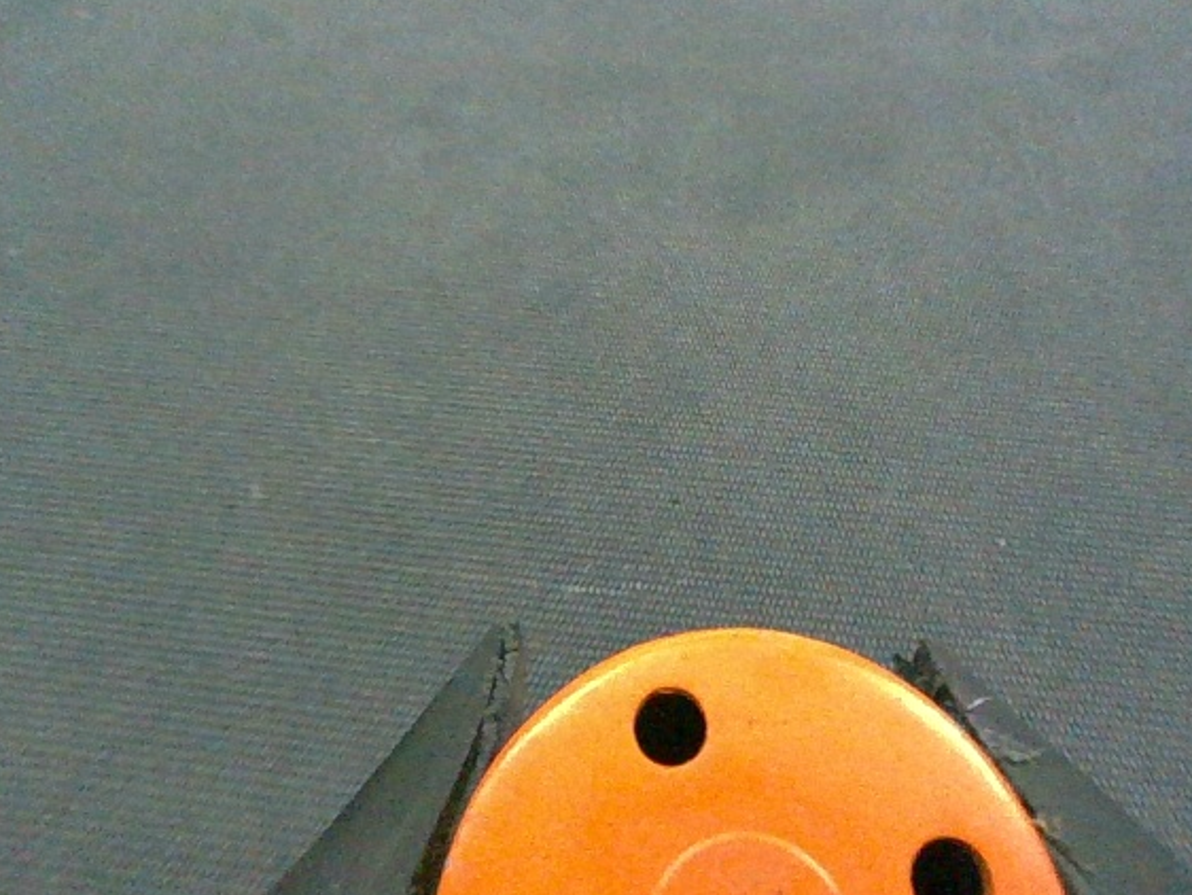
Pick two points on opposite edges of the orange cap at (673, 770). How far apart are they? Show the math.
Real size ≈ 4.1 cm
Edges: (488, 770), (995, 770)
Apparent size = 995 − 488 = 507 px
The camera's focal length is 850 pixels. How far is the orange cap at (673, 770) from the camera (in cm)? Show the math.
Depth = focal length × real size ÷ apparent size = 850 × 4.1 ÷ 507 = 6.9 cm
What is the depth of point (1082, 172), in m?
0.301
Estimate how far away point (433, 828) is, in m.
0.066
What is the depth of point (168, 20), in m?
0.350
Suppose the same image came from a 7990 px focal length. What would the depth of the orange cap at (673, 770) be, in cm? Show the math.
Depth = focal length × real size ÷ apparent size = 7990 × 4.1 ÷ 507 = 64.6 cm
